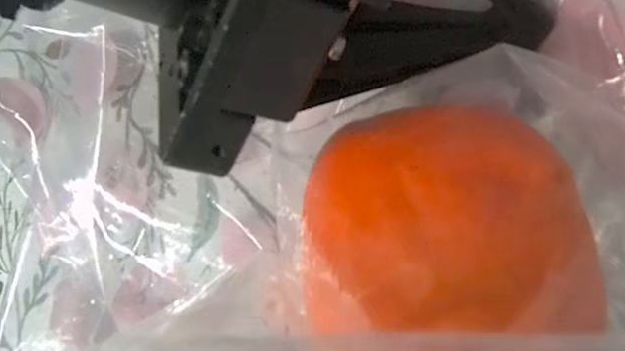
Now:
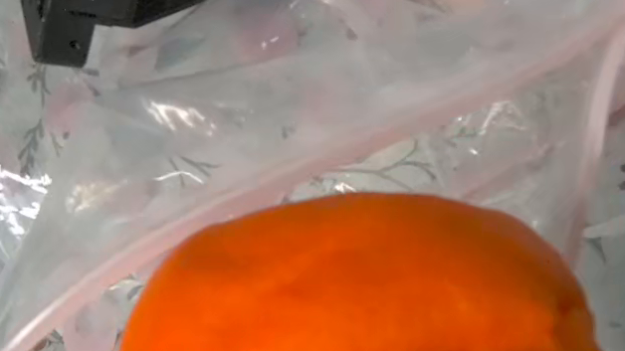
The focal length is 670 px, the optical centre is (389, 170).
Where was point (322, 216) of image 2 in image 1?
moved
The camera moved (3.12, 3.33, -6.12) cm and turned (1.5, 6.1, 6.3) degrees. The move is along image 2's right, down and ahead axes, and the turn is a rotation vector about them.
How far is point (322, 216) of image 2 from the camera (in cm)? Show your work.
Same point in image 1: it moved, so can't triangulate
Estimated depth ≈ 8.3 cm
